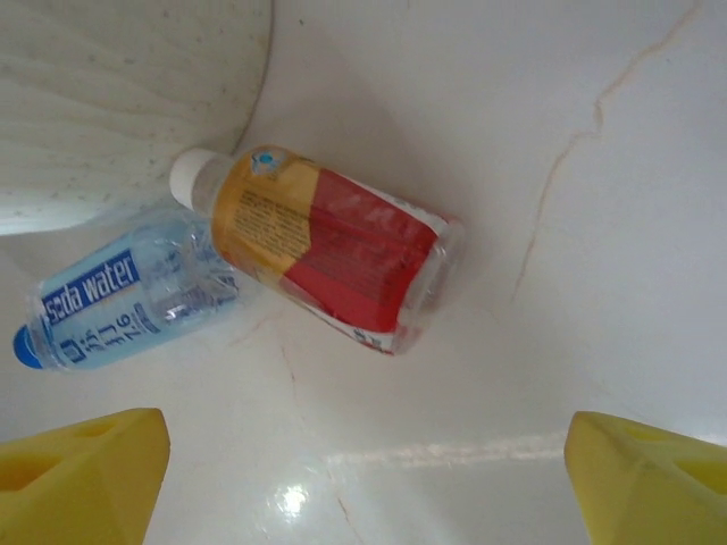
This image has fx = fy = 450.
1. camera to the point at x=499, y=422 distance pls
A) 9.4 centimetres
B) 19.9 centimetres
B
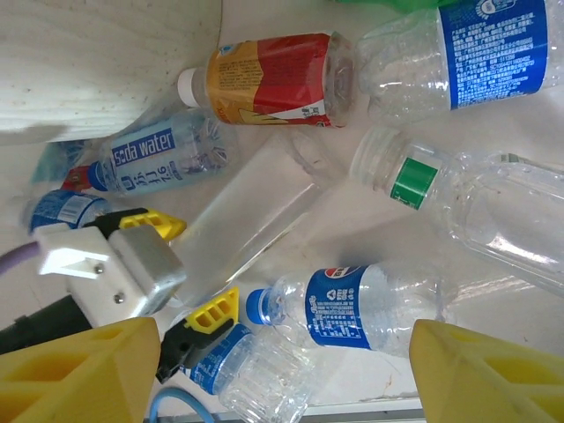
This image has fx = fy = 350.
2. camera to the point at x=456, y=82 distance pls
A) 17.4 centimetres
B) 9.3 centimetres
A
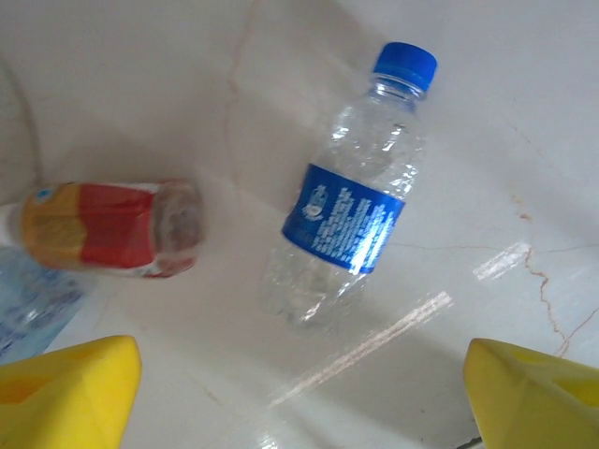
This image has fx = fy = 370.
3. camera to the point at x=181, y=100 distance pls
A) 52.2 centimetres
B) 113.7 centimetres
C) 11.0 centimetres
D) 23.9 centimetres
D
